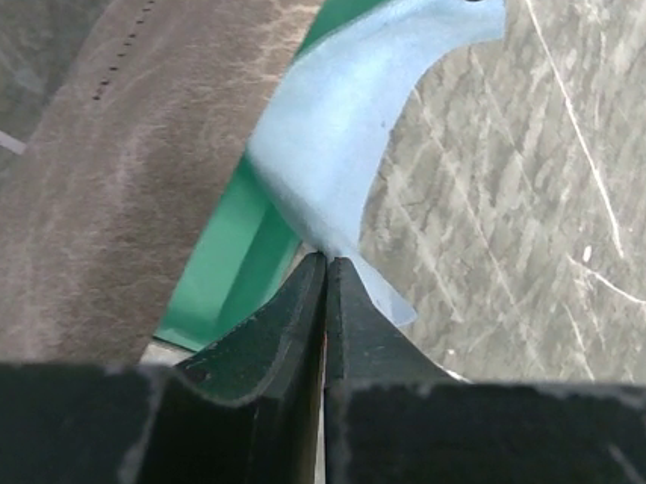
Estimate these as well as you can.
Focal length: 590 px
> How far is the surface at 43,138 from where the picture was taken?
About 12.7 centimeters.
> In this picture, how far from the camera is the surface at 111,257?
About 9.3 centimeters.
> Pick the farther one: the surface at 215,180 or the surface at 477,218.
The surface at 477,218.
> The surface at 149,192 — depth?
About 9.4 centimeters.
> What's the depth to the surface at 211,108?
About 9.6 centimeters.
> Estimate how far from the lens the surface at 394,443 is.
About 3.3 centimeters.
